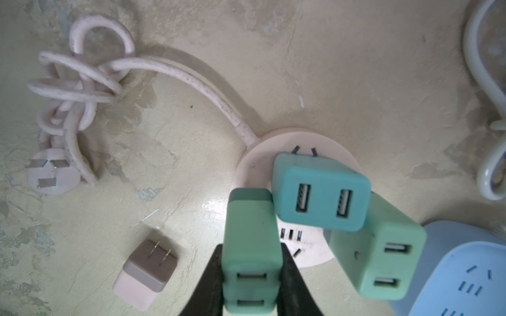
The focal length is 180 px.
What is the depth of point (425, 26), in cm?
12.5
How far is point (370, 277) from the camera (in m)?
0.09
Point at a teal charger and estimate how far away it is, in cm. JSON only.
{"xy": [320, 191], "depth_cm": 8.0}
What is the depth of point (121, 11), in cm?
13.8
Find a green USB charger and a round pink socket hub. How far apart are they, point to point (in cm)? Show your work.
Green USB charger: at (251, 232), depth ~ 8.1 cm
Round pink socket hub: at (260, 152), depth ~ 12.2 cm
Offset across the image ~ 3.5 cm
Depth offset = 12.2 - 8.1 = 4.1 cm
Total distance = sqrt(offset across the image**2 + depth offset**2) = sqrt(3.5**2 + 4.1**2) = 5.4 cm
